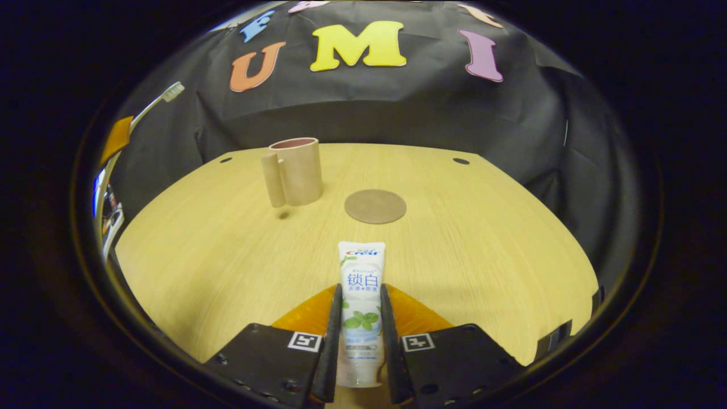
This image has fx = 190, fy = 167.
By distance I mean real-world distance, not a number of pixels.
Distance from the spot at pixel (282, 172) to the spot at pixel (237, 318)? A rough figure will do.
22 cm
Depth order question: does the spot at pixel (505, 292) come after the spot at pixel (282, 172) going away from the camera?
no
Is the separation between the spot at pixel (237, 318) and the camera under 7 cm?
no
